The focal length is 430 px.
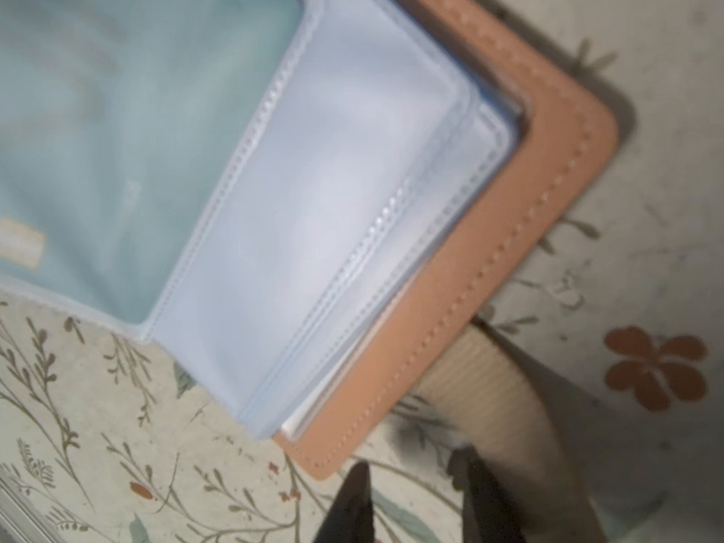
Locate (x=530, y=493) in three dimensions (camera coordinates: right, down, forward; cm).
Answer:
(3.4, 4.1, 8.4)

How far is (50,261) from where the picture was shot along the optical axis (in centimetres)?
9.7

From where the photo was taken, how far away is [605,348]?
0.228 ft

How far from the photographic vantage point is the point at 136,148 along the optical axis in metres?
0.08

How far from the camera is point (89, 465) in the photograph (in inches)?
7.24

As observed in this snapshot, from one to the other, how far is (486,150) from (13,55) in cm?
7.8

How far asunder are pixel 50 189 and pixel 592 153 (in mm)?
94

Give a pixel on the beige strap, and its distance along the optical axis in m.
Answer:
(486, 392), 0.081 m

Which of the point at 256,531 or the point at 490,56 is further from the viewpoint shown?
the point at 256,531

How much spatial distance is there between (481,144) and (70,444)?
0.19 m

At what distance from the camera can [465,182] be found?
64 mm

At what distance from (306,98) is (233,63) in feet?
0.04

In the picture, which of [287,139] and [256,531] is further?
[256,531]

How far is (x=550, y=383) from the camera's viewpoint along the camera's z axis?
0.08 m

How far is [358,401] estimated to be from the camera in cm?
9.3

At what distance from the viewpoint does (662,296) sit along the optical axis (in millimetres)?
62

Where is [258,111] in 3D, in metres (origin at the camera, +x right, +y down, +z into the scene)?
(-0.016, -0.025, 0.072)

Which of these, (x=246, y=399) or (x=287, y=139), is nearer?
(x=287, y=139)
